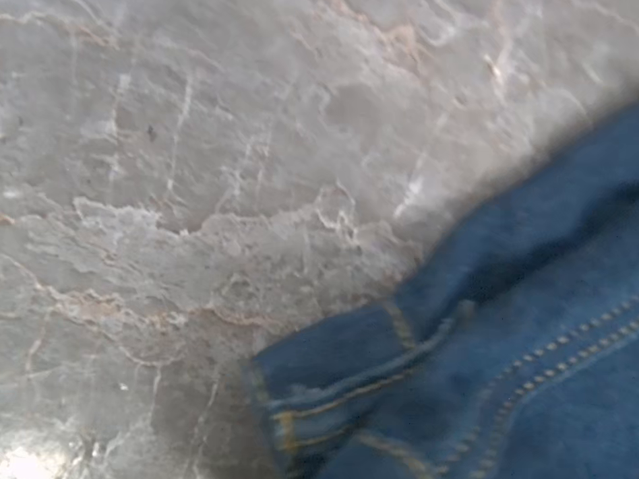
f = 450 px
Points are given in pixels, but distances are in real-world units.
Q1. Please determine how far apart the spot at pixel x=74, y=49 and the spot at pixel x=277, y=196 are. Round it.
A1. 6 cm.

Q2. Tell me how far into the scene the spot at pixel x=458, y=280 sits, measured from the camera. Round it.
A2. 12 cm.

Q3. how far between the spot at pixel x=21, y=375 and the spot at pixel x=458, y=280
Round it.
A3. 11 cm.

Q4. Measure the spot at pixel x=24, y=133 to the spot at pixel x=518, y=238, straight line. Round it.
A4. 13 cm.

Q5. What depth would a depth sensor at the camera report for the spot at pixel x=21, y=375? Round it.
A5. 10 cm.

Q6. Could you estimate how far the spot at pixel x=277, y=196 is from the camera? Round it.
A6. 12 cm.

Q7. Which lies at the greater depth: the spot at pixel x=74, y=49 or the spot at pixel x=518, y=238?
A7. The spot at pixel x=518, y=238.

Q8. Report the depth value at the spot at pixel x=77, y=405. Round it.
A8. 10 cm.

